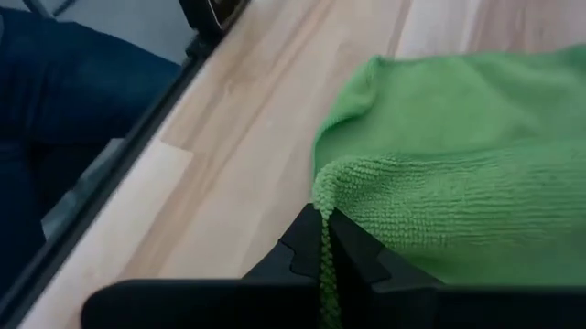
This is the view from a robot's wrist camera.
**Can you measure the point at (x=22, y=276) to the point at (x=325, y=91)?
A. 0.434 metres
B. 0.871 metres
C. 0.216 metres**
C.

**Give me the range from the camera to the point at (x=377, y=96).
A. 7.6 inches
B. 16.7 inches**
A.

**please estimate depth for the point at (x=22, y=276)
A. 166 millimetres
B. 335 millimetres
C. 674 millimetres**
A.

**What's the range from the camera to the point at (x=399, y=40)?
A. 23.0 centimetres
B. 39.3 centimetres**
A.

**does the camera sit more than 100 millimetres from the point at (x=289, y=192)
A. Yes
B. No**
A.

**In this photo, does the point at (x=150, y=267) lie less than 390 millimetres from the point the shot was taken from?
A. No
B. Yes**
B.

